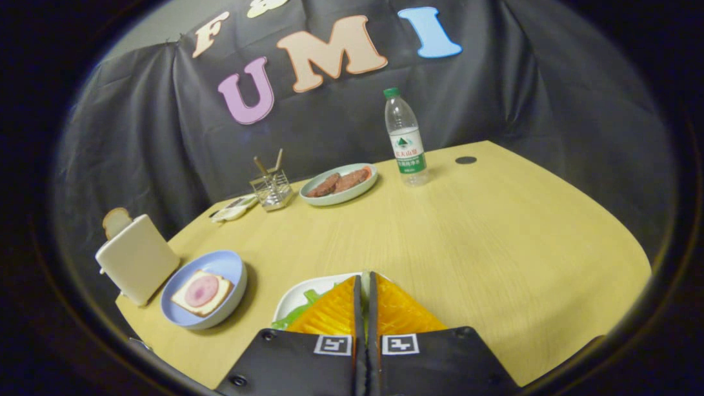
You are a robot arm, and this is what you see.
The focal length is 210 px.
Point to a blue plate.
(230, 266)
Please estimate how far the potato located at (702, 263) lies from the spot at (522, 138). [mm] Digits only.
Not found.
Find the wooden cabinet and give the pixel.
Can't see any wooden cabinet.
Depth reading at the small white dish located at (234, 209), in mm? Digits only.
655
What's the camera's distance to the wooden table located at (500, 240), in mm? Digits only.
221
Where in the image do you see the dark round cap, and how far from the camera (in mm)?
(466, 160), 515 millimeters
